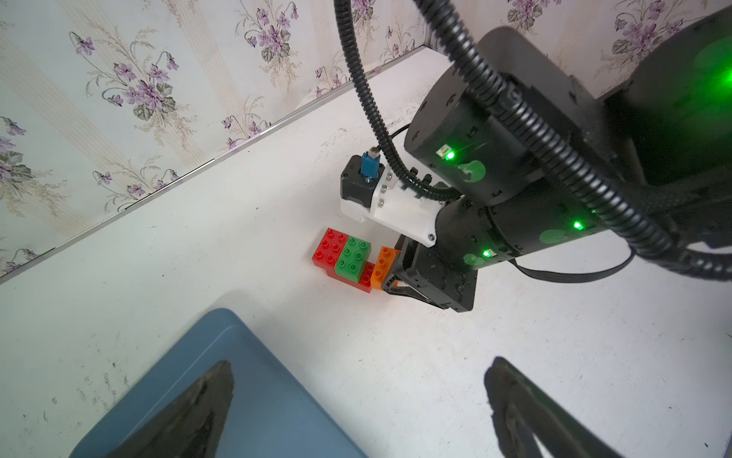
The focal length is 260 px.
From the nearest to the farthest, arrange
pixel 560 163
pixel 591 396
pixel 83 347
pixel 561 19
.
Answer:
pixel 560 163 < pixel 591 396 < pixel 83 347 < pixel 561 19

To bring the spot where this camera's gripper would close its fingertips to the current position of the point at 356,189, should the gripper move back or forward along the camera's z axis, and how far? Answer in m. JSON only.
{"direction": "forward", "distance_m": 0.107}

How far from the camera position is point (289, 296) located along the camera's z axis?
13.60 inches

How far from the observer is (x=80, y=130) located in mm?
382

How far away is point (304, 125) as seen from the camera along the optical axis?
535 mm

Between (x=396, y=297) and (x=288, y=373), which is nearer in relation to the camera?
(x=288, y=373)

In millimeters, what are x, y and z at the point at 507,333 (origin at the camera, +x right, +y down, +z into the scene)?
(174, 120, 305)

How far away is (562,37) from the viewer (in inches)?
20.39

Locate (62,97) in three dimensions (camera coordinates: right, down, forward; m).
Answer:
(-0.413, -0.165, 0.353)

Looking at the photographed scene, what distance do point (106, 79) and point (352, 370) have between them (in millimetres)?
510

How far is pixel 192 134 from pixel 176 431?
0.536 meters

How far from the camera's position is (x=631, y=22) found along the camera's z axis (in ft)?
1.439

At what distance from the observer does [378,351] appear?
0.304 meters

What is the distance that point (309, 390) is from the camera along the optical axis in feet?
0.942

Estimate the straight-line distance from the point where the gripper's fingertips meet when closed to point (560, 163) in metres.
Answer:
0.105

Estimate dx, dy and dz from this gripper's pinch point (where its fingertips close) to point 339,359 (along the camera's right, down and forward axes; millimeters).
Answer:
(-27, 97, 206)

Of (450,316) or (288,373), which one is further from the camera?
(450,316)

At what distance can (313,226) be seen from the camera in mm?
403

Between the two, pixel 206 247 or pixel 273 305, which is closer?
pixel 273 305

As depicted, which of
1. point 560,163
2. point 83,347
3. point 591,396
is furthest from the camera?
point 83,347

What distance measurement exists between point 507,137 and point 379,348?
0.260 meters

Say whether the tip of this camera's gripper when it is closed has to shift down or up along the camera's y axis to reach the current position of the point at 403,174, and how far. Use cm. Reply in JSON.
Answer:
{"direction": "up", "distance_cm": 8.5}

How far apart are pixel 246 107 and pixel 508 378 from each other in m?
0.586

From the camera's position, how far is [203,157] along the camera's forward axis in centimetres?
51.3

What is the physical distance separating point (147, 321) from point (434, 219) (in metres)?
0.387

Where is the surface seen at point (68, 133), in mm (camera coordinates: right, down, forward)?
(-429, -126, 376)

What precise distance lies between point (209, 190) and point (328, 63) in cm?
37.3
